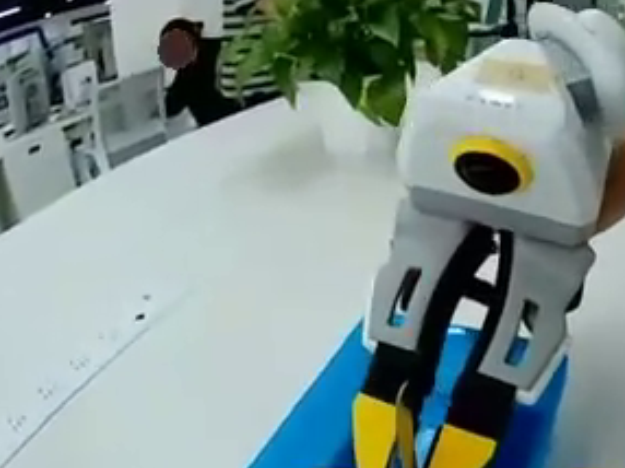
(1) Find the real distance, not the image one, between the surface at column 282, row 445 and the surface at column 342, row 449. Give it in cm. Number only.
Solution: 5.1
(2) Depth of the surface at column 272, row 407 from the viewer in cm? Number only.
Solution: 29.1
(3) Need to know how much deeper the surface at column 186, row 361 is than the surface at column 556, row 318. Give it in cm. Number only.
Solution: 19.8
(4) Find the depth of the surface at column 536, row 357. Give it in cm. Number only.
Solution: 14.9
